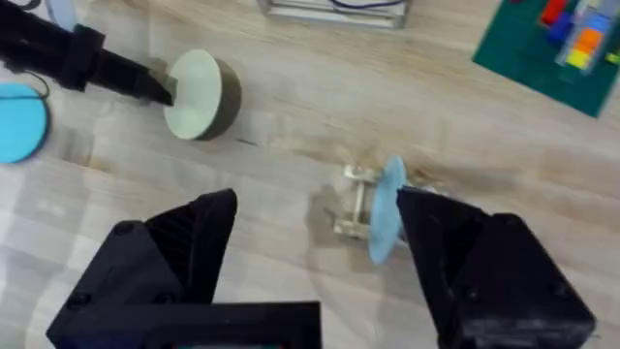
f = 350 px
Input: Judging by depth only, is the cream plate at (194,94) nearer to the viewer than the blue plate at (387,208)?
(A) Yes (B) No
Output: B
